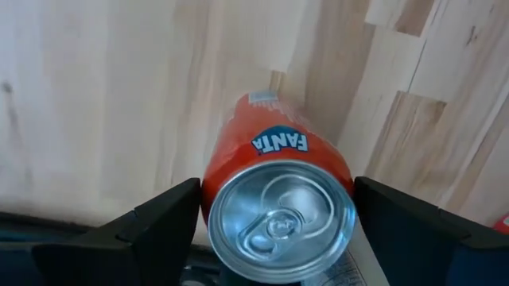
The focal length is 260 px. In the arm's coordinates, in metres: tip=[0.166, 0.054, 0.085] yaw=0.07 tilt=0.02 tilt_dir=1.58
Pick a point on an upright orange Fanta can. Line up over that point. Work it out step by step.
Upright orange Fanta can: pixel (277, 198)
Where the gripper would land: (279, 190)
Gap right in the picture ~ -0.003 m
Gap up in the picture ~ 0.005 m (as if seen from straight overhead; perspective puts the point's pixel below the landing spot)
Picture right, in the arm's axes = (cos(yaw), sin(yaw)) = (cos(0.07), sin(0.07)) = (0.998, 0.070)
Picture up, in the arm's axes = (-sin(yaw), cos(yaw)) = (-0.070, 0.998)
Move = gap right * picture right + gap up * picture up = -0.003 * (0.998, 0.070) + 0.005 * (-0.070, 0.998) = (-0.003, 0.005) m
Goal = tip + move = (0.166, 0.054) + (-0.003, 0.005) = (0.163, 0.059) m
Distance to move = sqrt((-0.003)**2 + 0.005**2) = 0.006 m
Lined up before moving (within 0.02 m)? 0.006 < 0.02, so yes
